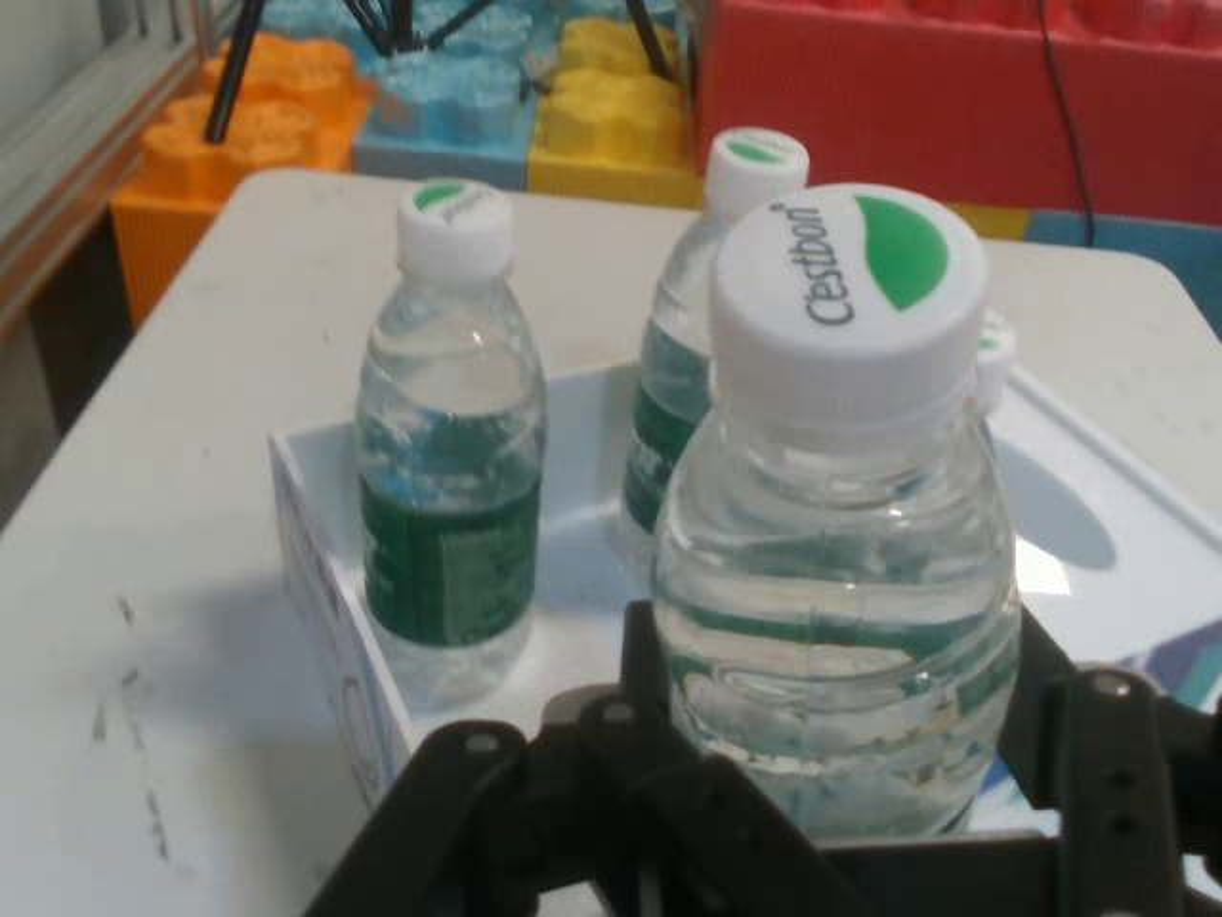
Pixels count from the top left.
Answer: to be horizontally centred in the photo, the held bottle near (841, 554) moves left.
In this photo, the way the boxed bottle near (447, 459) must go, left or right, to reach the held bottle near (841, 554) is right.
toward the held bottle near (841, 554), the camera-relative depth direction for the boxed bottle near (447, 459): closer
